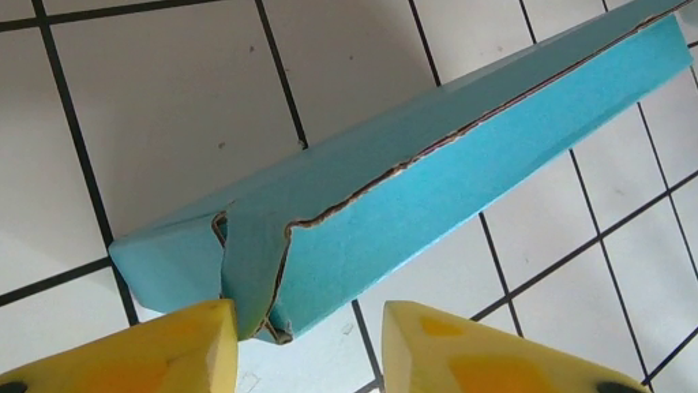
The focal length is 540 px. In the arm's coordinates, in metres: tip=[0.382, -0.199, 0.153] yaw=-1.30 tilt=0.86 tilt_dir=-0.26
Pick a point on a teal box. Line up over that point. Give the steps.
Teal box: at (289, 242)
Where the gripper would land: (274, 319)
Gap right in the picture ≈ -0.003 m
Gap up in the picture ≈ 0.014 m
Picture right, in the arm's axes = (cos(yaw), sin(yaw)) = (cos(-1.30), sin(-1.30)) = (0.267, -0.964)
Picture up, in the arm's axes = (-sin(yaw), cos(yaw)) = (0.964, 0.267)
Move = gap right × picture right + gap up × picture up = -0.003 × (0.267, -0.964) + 0.014 × (0.964, 0.267) = (0.013, 0.007) m
New position = tip + move = (0.382, -0.199) + (0.013, 0.007) = (0.395, -0.192) m
Distance to move = √(0.013² + 0.007²) = 0.015 m
Already lined up (within 0.02 m)? 0.015 < 0.02, so yes
